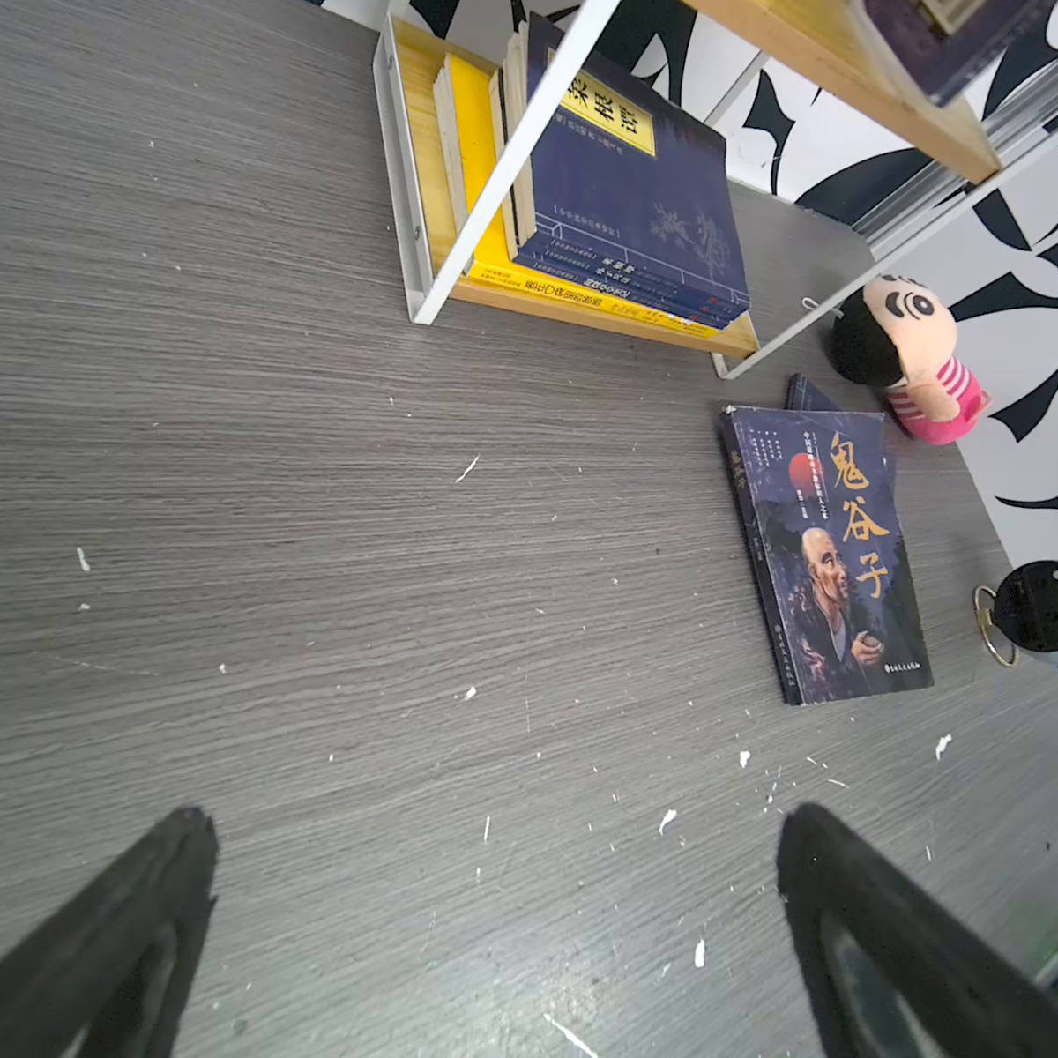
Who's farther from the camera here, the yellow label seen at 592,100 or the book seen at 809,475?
the book
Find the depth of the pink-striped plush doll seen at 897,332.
approximately 56.0 cm
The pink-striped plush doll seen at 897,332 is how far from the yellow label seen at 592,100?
approximately 38.2 cm
